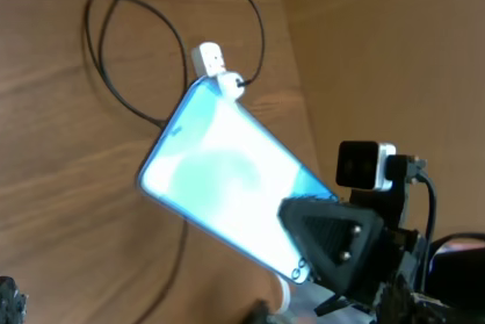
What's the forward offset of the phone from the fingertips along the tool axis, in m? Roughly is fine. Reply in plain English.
0.13m ahead.
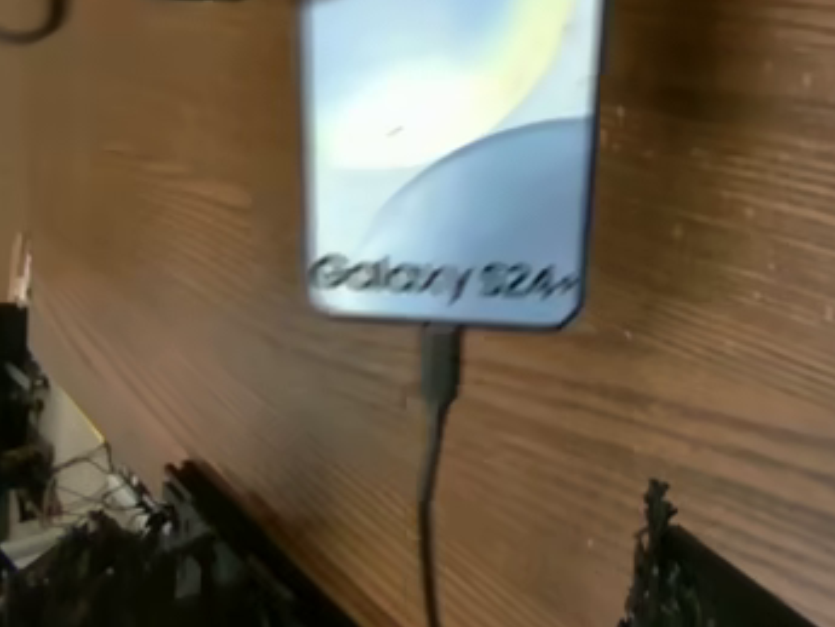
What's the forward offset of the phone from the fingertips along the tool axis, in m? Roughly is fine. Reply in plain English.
0.08m ahead.
